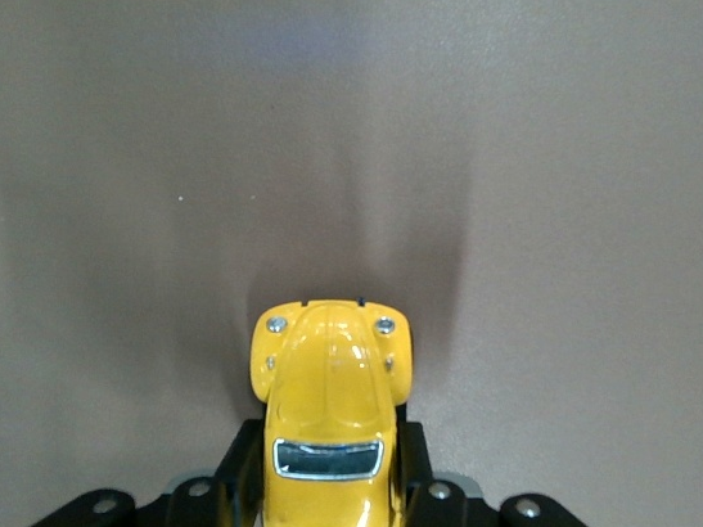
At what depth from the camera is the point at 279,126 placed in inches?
5.72

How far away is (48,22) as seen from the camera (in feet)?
0.461

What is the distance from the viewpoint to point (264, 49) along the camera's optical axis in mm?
141

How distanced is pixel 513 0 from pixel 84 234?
5.62 inches

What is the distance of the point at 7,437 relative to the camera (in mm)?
163

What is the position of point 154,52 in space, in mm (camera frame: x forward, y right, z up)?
(142, -55, 60)

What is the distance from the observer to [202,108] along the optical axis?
144 mm

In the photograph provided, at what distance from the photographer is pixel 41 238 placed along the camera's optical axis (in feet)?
0.496

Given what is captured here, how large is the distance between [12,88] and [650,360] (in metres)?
0.212

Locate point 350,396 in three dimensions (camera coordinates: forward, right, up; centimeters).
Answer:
(13.1, 0.0, -3.5)

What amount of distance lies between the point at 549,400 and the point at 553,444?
0.016m

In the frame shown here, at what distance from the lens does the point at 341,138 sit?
0.479ft

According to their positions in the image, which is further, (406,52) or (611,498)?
(611,498)

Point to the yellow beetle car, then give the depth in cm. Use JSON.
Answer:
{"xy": [329, 411], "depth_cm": 13.1}

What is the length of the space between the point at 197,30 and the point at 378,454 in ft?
0.414

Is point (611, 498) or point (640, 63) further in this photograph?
point (611, 498)

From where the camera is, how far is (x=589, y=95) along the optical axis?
0.144m
